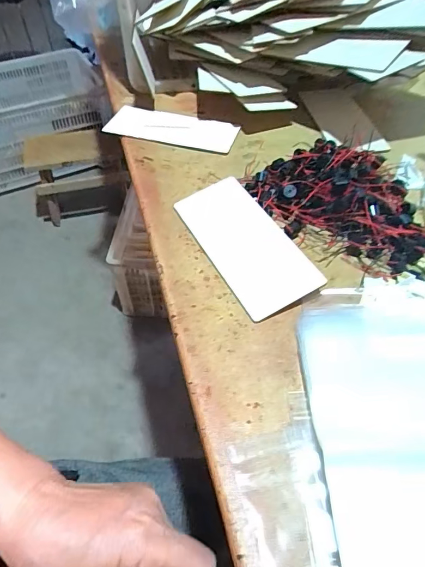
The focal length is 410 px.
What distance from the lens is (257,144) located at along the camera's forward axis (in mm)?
458

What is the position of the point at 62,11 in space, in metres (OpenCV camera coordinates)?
(-0.249, -0.451, 0.676)

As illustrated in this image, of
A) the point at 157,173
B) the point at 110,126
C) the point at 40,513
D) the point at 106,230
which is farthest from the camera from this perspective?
the point at 106,230

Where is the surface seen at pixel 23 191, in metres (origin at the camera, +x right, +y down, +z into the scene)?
(-0.714, -0.348, 1.538)

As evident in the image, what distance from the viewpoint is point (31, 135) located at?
1.442 m

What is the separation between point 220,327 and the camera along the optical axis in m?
0.296

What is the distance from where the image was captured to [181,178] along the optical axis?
16.54 inches

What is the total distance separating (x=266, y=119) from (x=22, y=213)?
1354 mm

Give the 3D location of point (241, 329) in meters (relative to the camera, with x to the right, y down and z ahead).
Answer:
(0.021, 0.033, 0.297)

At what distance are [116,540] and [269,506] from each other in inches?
3.39

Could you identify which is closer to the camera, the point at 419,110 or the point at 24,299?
the point at 419,110

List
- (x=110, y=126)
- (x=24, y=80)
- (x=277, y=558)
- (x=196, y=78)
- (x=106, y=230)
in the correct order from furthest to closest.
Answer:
(x=24, y=80), (x=106, y=230), (x=196, y=78), (x=110, y=126), (x=277, y=558)

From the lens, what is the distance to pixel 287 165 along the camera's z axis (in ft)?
1.319

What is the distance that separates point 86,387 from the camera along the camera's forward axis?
1066 mm

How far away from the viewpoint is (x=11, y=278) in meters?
1.307

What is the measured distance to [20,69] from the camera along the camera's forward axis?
1655 mm

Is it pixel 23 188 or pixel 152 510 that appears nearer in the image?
pixel 152 510

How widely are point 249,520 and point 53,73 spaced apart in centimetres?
190.4

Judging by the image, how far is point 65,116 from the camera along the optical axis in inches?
57.18

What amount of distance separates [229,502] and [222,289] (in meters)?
0.153

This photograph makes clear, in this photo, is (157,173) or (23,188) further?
(23,188)

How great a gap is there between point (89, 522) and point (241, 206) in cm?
26.5

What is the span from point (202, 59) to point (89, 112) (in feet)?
3.637
